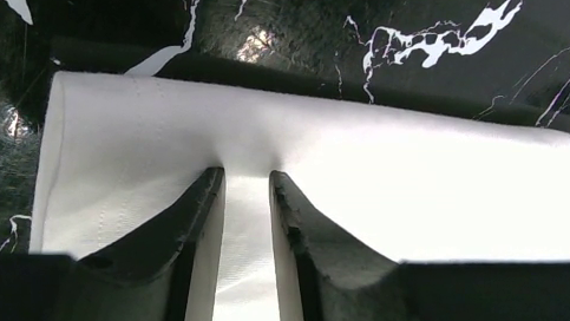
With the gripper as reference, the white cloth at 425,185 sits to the right.
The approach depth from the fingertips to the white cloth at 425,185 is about 2.0 centimetres.
